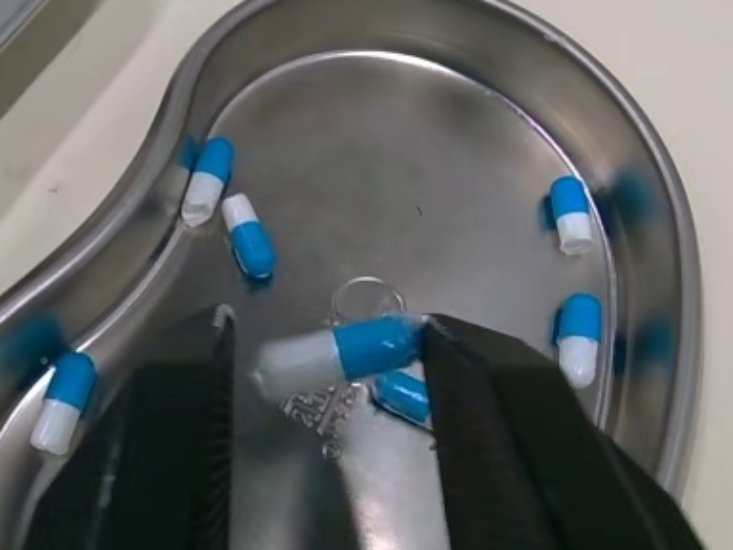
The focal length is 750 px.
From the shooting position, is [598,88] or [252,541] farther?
[598,88]

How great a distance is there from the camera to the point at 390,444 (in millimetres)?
149

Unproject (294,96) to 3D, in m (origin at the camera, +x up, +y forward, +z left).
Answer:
(0.042, 0.178, 0.017)

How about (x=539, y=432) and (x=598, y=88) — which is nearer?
(x=539, y=432)

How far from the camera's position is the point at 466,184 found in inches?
7.18

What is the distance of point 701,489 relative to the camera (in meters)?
0.15

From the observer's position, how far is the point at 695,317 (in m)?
0.15

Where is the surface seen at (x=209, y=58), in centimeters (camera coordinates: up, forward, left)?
(4.6, 15.5, 3.3)

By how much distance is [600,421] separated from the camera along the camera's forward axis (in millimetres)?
155

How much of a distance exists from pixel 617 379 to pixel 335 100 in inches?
3.49

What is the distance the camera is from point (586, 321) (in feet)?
0.52

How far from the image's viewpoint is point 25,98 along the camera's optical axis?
172 millimetres

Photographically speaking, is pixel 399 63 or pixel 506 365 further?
pixel 399 63

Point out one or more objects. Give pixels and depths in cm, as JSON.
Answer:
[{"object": "blue-white capsule", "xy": [336, 348], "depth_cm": 10.3}]

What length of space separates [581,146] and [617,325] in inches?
1.82

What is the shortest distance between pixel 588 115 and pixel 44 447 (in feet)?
0.46

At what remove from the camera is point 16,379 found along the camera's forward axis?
0.13m
